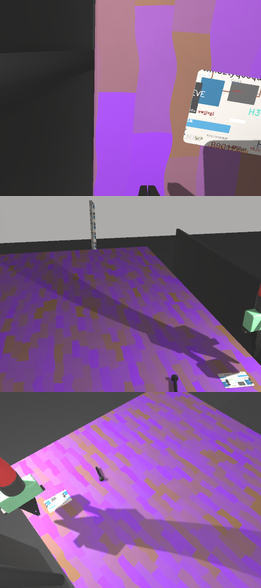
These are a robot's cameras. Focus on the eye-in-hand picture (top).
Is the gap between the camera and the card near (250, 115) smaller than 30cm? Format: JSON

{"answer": true}

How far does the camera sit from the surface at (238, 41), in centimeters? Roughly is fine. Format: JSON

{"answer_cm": 13}

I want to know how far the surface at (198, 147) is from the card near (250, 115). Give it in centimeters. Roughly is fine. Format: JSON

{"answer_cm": 4}

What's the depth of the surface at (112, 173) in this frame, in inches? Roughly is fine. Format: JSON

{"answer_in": 6}

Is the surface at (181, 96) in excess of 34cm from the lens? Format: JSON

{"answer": false}

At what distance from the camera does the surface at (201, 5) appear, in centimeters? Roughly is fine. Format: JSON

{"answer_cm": 13}

